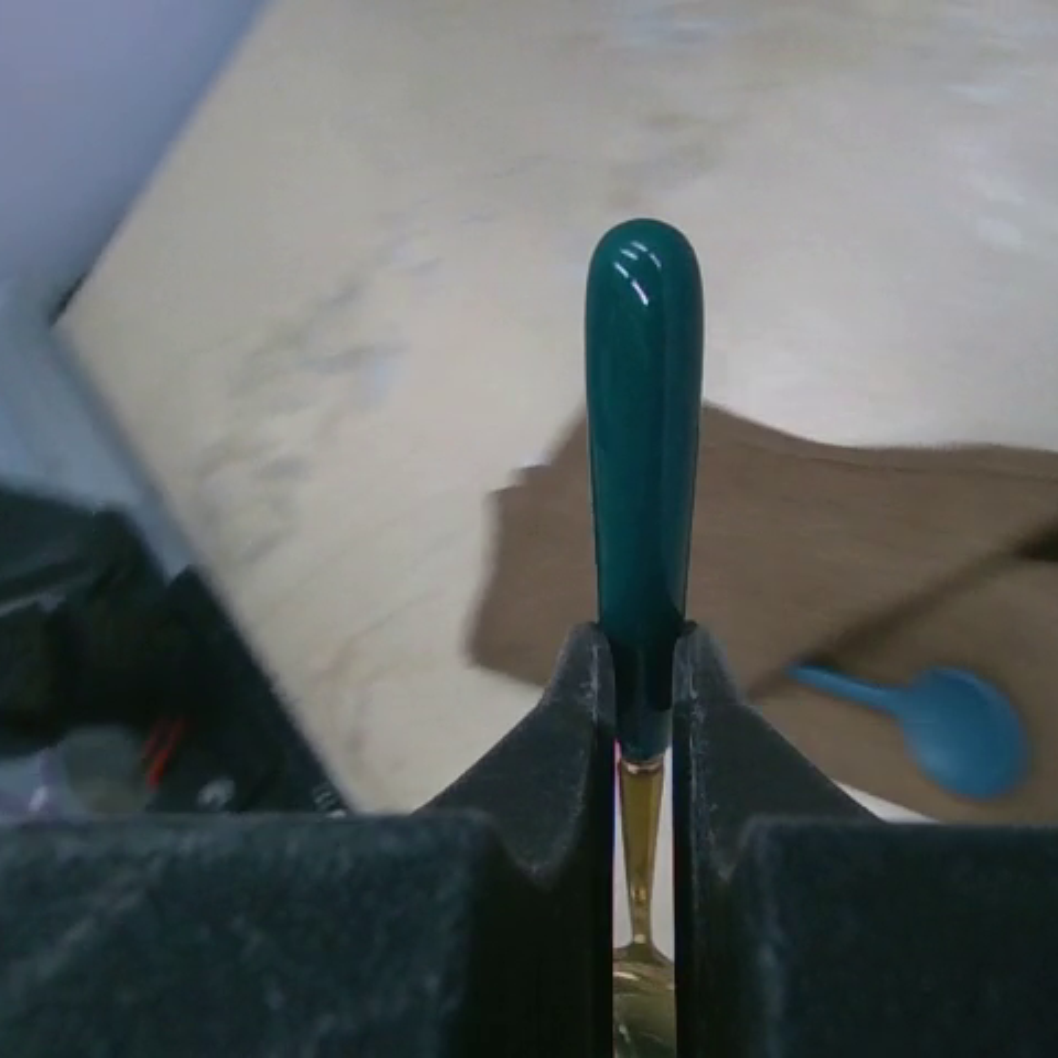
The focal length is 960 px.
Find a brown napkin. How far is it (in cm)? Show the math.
Position in the image: (889, 560)
Endpoints: (894, 801), (940, 449)
Span in the image = sqrt((940 - 894)^2 + (801 - 449)^2) = 355 px
Physical span: about 12.4 cm
Depth = focal length * physical span / span in the image = 960 * 12.4 / 355 = 33.5 cm
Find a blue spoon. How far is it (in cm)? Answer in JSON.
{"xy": [966, 739], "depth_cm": 31.2}
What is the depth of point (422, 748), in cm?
44.4
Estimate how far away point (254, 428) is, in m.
0.514
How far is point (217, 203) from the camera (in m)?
0.546
